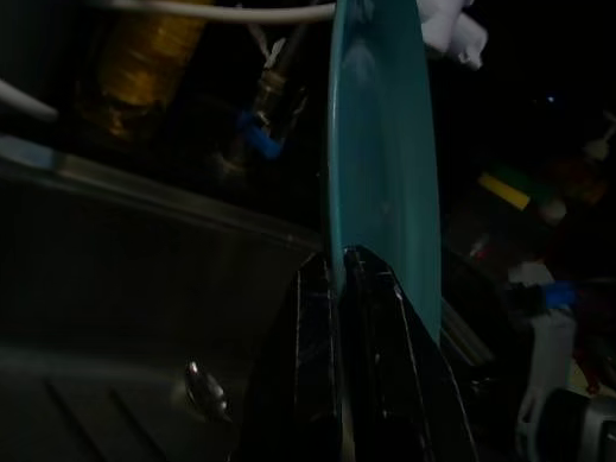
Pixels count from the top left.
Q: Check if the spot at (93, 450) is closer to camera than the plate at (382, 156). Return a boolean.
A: False
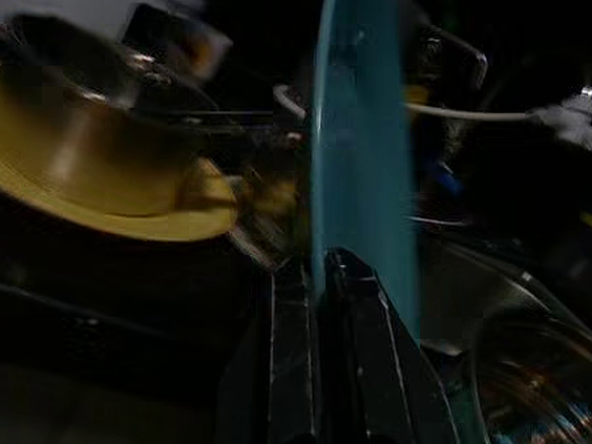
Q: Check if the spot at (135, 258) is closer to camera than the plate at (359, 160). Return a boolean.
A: False
